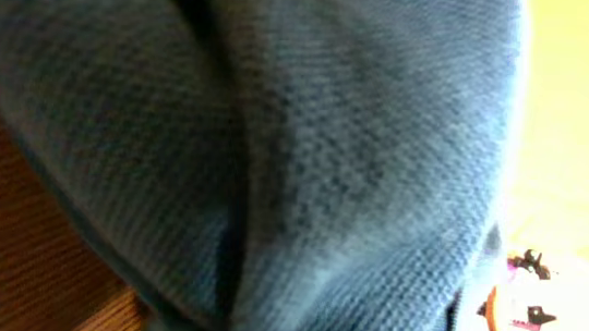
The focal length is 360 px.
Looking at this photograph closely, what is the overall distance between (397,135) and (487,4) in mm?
34

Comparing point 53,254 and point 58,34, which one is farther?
point 53,254

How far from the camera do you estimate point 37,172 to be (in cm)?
7.0

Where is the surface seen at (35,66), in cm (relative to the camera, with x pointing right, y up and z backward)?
(-4.0, 1.5, -5.4)

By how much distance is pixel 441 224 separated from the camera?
2.52 inches

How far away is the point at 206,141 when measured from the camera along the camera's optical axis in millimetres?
59

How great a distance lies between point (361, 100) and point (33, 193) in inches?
2.64

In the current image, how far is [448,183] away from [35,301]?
0.09m

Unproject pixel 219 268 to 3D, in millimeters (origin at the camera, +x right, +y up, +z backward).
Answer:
(-13, -18, -62)

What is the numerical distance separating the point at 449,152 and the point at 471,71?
1.7 centimetres

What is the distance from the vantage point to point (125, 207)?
0.198 ft

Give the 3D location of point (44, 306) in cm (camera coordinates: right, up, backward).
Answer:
(-5.5, -3.1, -7.8)

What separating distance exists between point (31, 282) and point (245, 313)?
5.0 cm

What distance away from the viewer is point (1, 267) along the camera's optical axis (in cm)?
7.0

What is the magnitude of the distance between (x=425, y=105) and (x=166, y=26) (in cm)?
4.6

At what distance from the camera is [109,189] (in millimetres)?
60

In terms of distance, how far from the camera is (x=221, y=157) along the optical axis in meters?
0.06

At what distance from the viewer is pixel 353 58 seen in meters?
0.06

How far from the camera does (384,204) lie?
0.200ft
